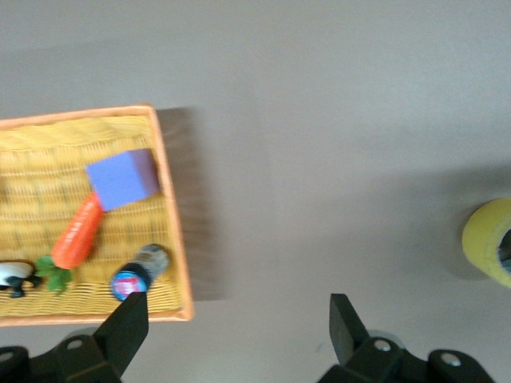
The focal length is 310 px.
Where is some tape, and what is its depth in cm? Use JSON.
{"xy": [487, 231], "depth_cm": 37.8}
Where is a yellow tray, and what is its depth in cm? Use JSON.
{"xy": [46, 151], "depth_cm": 44.3}
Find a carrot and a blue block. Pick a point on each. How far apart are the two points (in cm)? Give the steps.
Carrot: pixel (72, 249), depth ≈ 43.4 cm
Blue block: pixel (123, 179), depth ≈ 37.6 cm
Gap in the image plane ≈ 13.8 cm
Depth gap = 43.4 − 37.6 = 5.8 cm
Distance = √(gap in the image plane² + depth gap²) = √(13.8² + 5.8²) = 15.0 cm
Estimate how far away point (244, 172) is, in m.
0.43
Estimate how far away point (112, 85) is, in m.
0.42
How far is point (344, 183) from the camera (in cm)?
42.6
